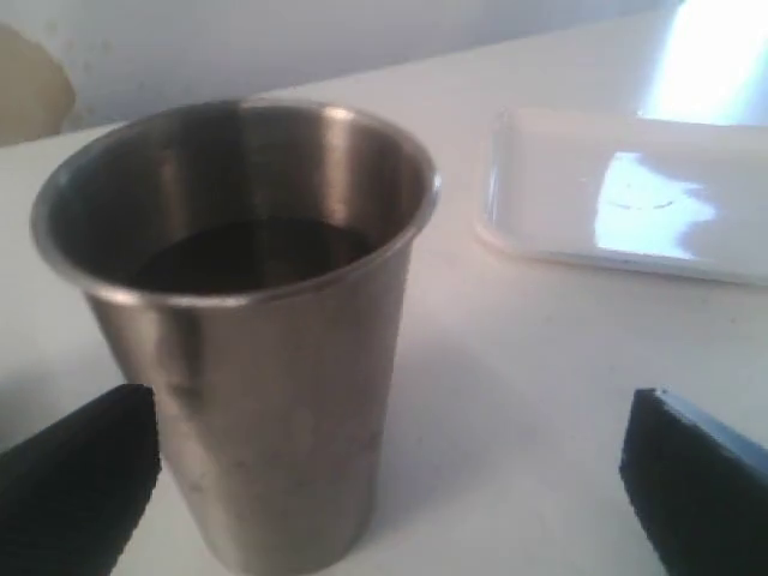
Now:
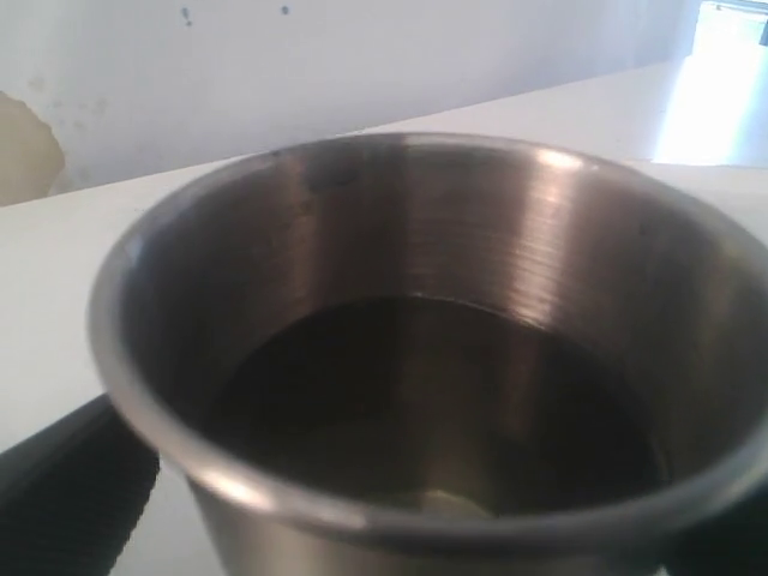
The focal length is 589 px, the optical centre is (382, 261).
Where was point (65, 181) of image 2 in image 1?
[76, 116]
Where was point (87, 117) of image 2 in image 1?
[94, 58]
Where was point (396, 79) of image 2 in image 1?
[377, 30]
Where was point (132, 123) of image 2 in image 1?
[134, 65]
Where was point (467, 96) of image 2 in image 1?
[447, 47]
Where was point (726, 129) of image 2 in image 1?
[677, 84]
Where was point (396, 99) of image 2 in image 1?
[378, 48]
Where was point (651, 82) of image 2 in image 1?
[624, 37]
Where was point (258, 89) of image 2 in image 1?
[247, 36]
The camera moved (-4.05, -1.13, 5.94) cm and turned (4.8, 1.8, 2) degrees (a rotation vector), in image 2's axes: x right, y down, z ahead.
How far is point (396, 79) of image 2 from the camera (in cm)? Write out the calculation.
Match in image 1: (377, 30)
Lens distortion: small
With the camera's turn undone = (377, 30) rotated by (-4.8, -1.8, -2) degrees = (352, 86)
Disparity in x = 352 − 396 = -44 px
Pixels from centre = 352 − 382 = -30 px
Depth = (focal length × move right − pixels from centre × move ahead) ÷ disparity = (589 × (-4.05) − (-30) × 5.94) ÷ (-44) = (-2385.45 − (-178.2)) ÷ (-44) = -2207.25 ÷ (-44) = 50.2 cm
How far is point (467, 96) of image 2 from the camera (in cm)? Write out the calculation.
Match in image 1: (447, 47)
Lens distortion: small
With the camera's turn undone = (447, 47) rotated by (-4.8, -1.8, -2) degrees = (420, 100)
Disparity in x = 420 − 467 = -47 px
Pixels from centre = 420 − 382 = 38 px
Depth = (focal length × move right − pixels from centre × move ahead) ÷ disparity = (589 × (-4.05) − 38 × 5.94) ÷ (-47) = (-2385.45 − 225.72) ÷ (-47) = -2611.17 ÷ (-47) = 55.6 cm
